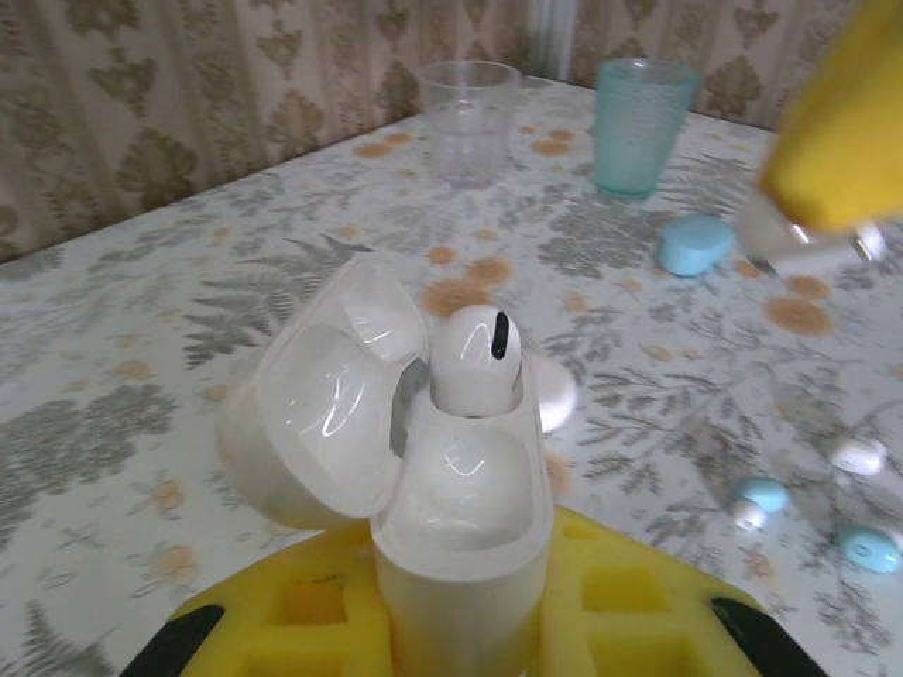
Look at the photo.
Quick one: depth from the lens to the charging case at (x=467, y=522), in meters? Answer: 0.062 m
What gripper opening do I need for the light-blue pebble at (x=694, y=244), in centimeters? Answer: 4.8 cm
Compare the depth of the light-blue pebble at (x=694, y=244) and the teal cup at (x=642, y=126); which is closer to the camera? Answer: The light-blue pebble
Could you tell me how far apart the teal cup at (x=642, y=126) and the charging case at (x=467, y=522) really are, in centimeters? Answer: 43.7 cm
